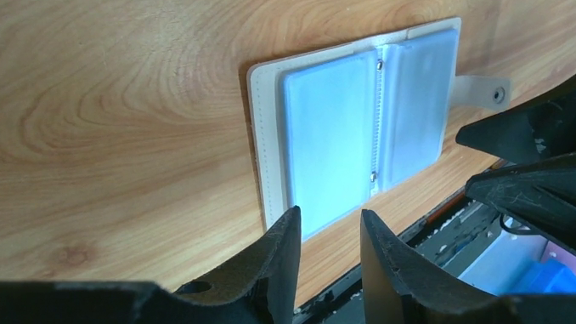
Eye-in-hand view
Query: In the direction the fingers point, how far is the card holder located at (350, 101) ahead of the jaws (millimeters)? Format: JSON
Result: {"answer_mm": 69}
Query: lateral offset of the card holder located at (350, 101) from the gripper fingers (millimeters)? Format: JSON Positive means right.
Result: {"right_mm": 10}
